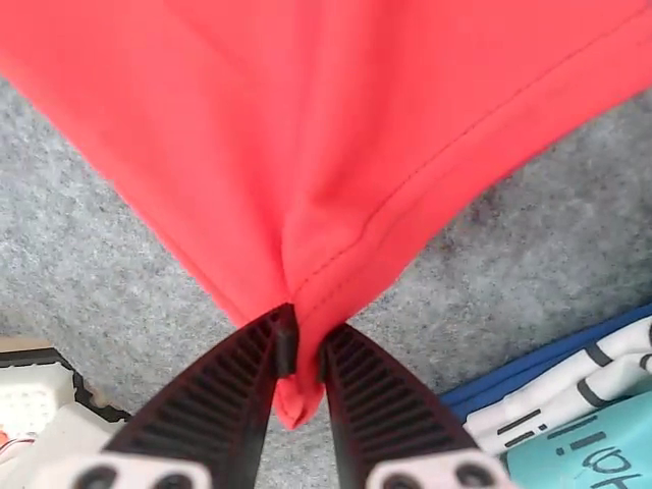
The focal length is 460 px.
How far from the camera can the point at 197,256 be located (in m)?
0.165

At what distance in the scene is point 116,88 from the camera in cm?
14.6

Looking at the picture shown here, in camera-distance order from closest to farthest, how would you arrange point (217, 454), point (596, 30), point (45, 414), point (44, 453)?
point (217, 454) < point (596, 30) < point (44, 453) < point (45, 414)

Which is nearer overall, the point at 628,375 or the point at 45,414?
the point at 628,375

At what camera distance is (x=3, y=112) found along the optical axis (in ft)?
0.549

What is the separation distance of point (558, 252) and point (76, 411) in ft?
0.740

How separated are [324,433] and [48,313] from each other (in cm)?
14.7

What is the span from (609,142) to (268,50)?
0.106 m

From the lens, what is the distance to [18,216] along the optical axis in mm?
192

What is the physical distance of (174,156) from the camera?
0.153 metres

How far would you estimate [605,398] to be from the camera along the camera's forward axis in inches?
6.21

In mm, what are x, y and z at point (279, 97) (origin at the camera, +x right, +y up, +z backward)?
(-17, 45, -140)

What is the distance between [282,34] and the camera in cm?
13.1

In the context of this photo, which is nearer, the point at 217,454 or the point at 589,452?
the point at 217,454

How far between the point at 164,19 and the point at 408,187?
0.284 feet

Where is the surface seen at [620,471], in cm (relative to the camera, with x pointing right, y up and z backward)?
(10.4, -8.3, -16.7)

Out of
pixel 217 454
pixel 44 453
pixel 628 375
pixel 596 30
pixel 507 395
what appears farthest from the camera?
pixel 44 453

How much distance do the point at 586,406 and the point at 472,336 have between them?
0.153ft

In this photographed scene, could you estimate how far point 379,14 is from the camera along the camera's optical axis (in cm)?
12.1

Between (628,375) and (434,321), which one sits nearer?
(628,375)

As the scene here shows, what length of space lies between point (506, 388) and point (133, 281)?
16.2cm

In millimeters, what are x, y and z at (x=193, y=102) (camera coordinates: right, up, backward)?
(-44, 44, -143)

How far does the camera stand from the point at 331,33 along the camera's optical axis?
0.404 feet
